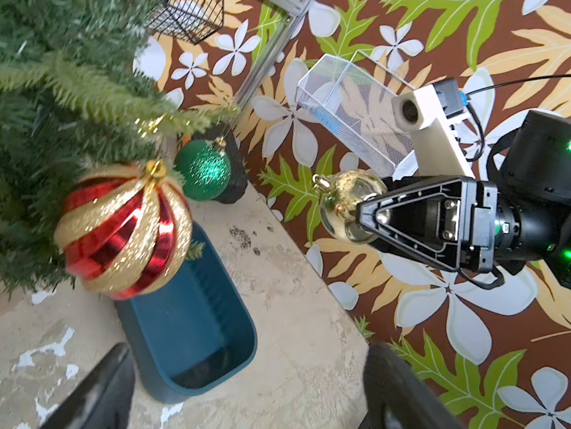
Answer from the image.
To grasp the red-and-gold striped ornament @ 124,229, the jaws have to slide left.
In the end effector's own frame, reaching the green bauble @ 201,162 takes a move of 4.7 centimeters to the left, 4.7 centimeters down and 22.5 centimeters forward.
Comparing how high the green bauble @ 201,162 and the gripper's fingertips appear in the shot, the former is higher.
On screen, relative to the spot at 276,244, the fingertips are lower.
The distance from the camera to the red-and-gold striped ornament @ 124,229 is 17.3 centimeters.
